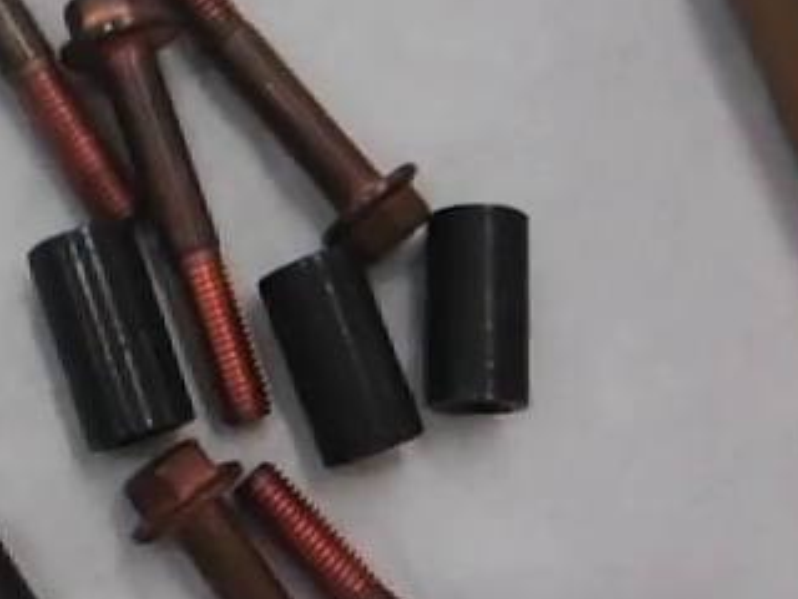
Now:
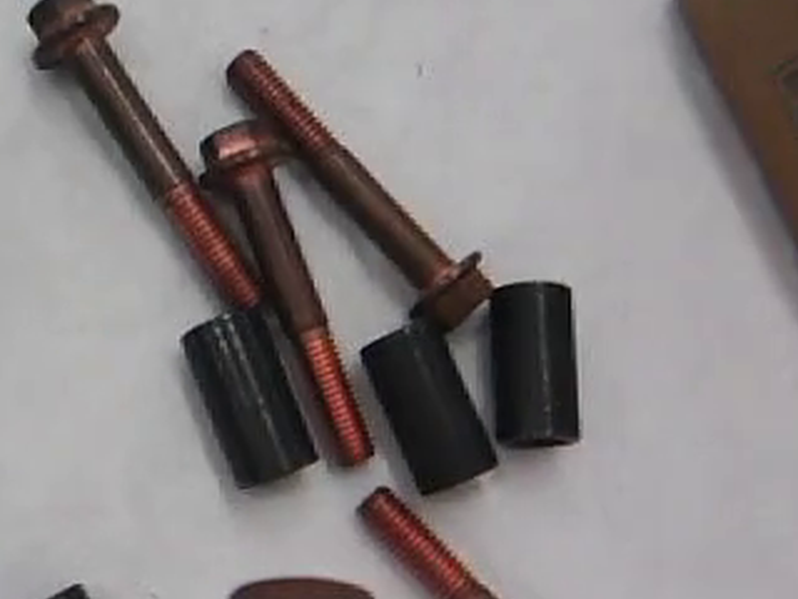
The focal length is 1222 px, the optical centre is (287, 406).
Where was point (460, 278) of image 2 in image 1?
[387, 195]
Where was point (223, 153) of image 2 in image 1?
[89, 20]
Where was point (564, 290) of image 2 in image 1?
[520, 218]
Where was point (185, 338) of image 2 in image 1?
[32, 255]
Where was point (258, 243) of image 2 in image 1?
[133, 138]
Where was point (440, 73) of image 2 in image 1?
out of view
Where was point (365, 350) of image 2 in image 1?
[264, 281]
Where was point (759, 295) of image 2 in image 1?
[756, 239]
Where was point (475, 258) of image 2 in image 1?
[407, 171]
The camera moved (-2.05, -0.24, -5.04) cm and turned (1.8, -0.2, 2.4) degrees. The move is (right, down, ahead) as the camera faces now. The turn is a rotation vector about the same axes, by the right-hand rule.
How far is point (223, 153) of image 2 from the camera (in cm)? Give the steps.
Same point in image 1: (89, 20)
Lens distortion: small
Without the rotation = (89, 20) rotated by (-1.8, 0.2, -2.4) degrees = (80, 70)
Disparity in x = 80 − 223 = -143 px
Pixels from centre = 80 − 287 = -207 px
Depth = (focal length × move right − pixels from centre × move ahead) / disparity = (1222 × (-2.05) − (-207) × (-5.04)) / (-143) = (-2505.1 − 1043.28) / (-143) = -3548.38 / (-143) = 24.8 cm
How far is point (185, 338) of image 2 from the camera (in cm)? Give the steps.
Same point in image 1: (32, 255)
Lens distortion: small
Without the rotation = (32, 255) rotated by (-1.8, 0.2, -2.4) degrees = (32, 305)
Disparity in x = 32 − 185 = -153 px
Pixels from centre = 32 − 287 = -255 px
Depth = (focal length × move right − pixels from centre × move ahead) / disparity = (1222 × (-2.05) − (-255) × (-5.04)) / (-153) = (-2505.1 − 1285.2) / (-153) = -3790.3 / (-153) = 24.8 cm
